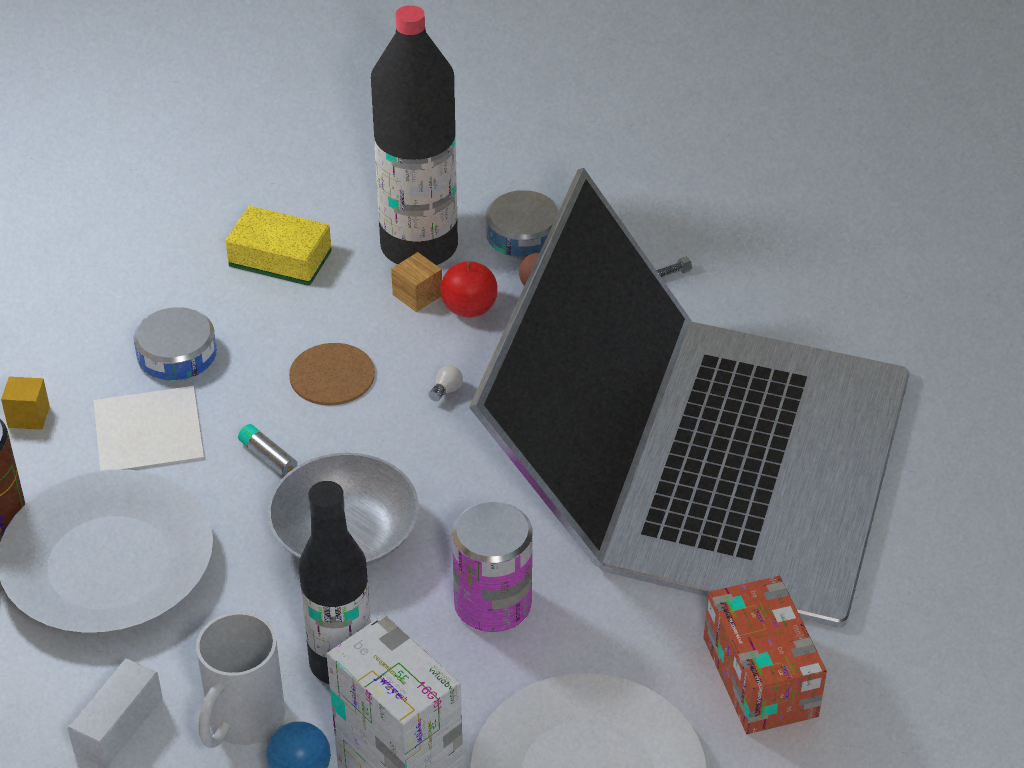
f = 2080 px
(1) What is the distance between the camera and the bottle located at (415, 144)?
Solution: 2.19 m
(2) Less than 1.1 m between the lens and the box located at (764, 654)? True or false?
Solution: false
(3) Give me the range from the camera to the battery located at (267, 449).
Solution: 2.10 m
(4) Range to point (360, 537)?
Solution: 2.03 m
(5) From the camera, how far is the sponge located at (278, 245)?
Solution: 2.29 m
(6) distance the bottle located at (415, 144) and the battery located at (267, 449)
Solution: 0.36 m
